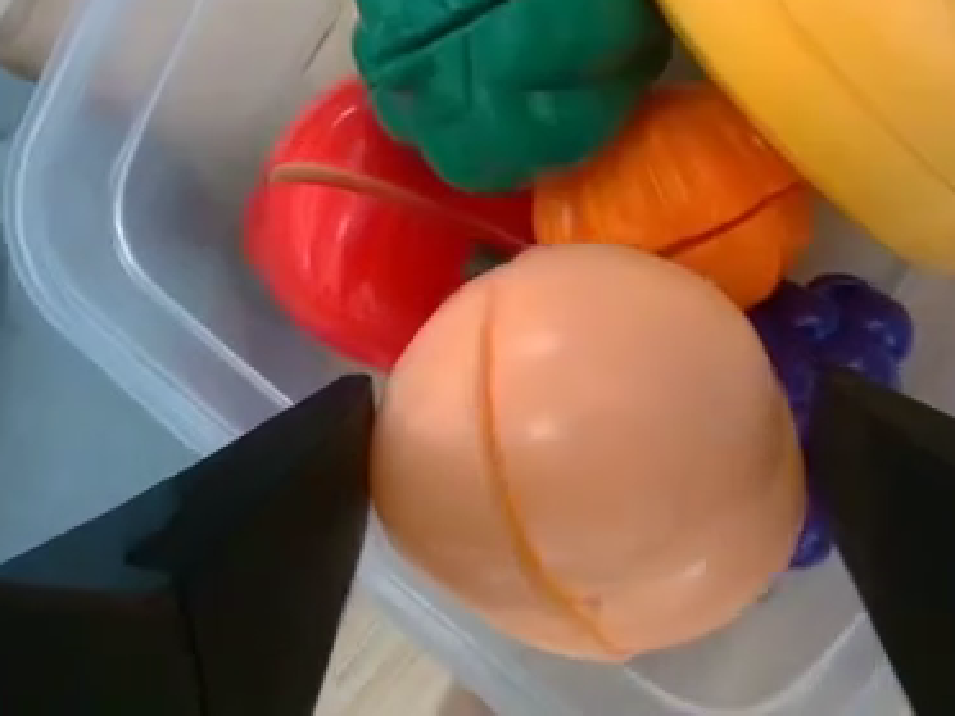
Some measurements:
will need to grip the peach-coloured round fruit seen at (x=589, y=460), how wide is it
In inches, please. The width of the peach-coloured round fruit seen at (x=589, y=460) is 2.0 in.
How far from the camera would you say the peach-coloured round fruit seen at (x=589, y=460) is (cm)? The camera sees the peach-coloured round fruit seen at (x=589, y=460) at a depth of 8.7 cm.
